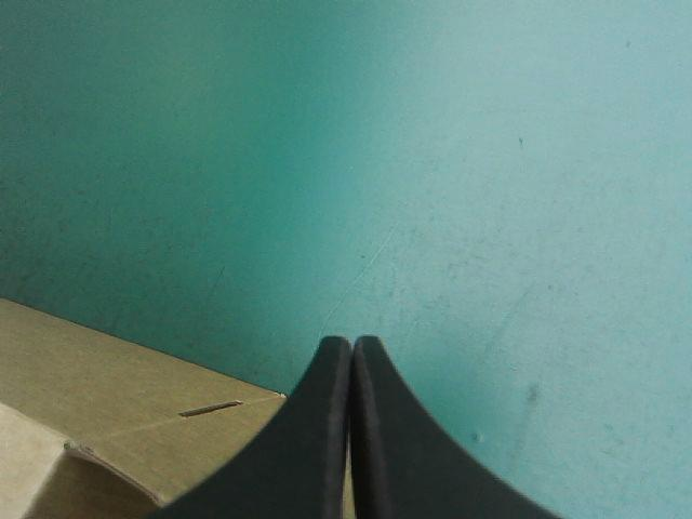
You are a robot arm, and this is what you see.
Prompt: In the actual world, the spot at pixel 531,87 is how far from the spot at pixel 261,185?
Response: About 17.7 cm.

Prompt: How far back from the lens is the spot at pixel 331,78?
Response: About 35.1 cm.

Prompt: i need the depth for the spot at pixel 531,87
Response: About 32.6 cm.

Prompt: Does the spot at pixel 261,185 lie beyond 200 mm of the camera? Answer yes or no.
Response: Yes.

